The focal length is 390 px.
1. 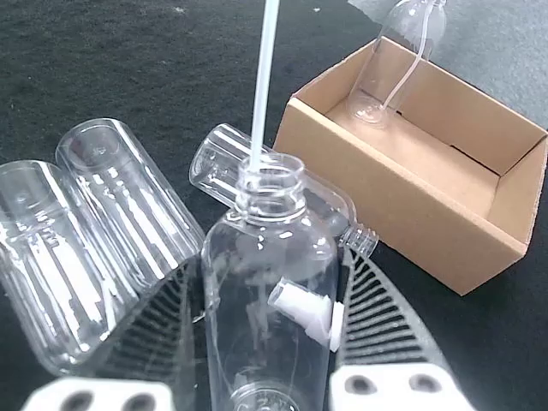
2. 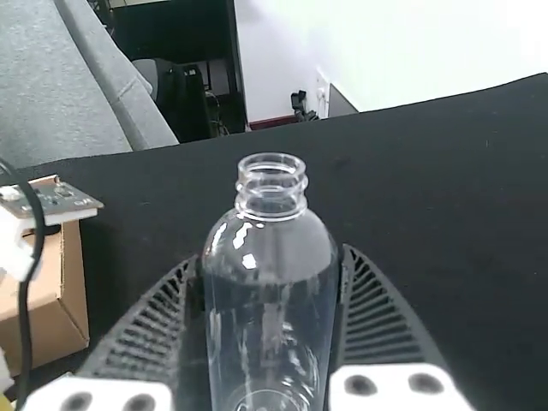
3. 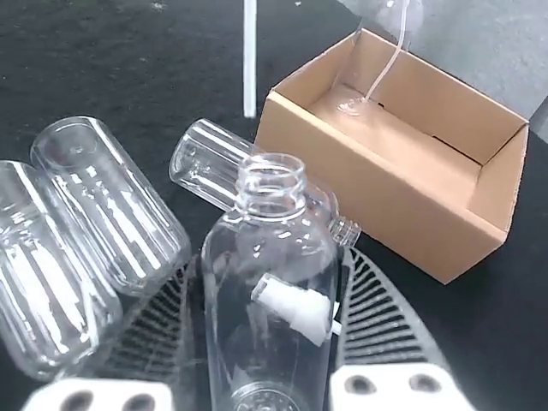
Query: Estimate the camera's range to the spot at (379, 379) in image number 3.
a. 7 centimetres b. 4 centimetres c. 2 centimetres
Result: a. 7 centimetres
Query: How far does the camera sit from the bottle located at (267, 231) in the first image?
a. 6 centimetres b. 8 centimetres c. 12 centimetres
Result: c. 12 centimetres
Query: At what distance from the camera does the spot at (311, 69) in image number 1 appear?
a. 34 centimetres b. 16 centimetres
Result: a. 34 centimetres
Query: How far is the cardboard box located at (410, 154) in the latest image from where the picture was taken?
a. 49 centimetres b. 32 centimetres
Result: b. 32 centimetres
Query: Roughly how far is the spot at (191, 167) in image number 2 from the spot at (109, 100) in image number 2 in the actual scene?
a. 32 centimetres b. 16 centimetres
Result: a. 32 centimetres
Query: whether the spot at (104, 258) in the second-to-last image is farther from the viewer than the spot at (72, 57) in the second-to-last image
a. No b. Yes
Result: a. No
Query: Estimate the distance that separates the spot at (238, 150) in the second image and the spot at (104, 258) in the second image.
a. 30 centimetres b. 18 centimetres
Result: b. 18 centimetres
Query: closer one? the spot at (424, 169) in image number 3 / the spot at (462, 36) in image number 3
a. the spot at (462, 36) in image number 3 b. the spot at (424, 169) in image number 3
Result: b. the spot at (424, 169) in image number 3
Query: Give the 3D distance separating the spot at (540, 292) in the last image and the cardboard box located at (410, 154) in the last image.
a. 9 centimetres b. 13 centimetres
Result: b. 13 centimetres
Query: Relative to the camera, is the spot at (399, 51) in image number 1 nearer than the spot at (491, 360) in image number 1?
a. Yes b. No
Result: b. No
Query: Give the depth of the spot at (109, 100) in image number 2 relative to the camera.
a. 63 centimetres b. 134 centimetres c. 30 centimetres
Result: a. 63 centimetres
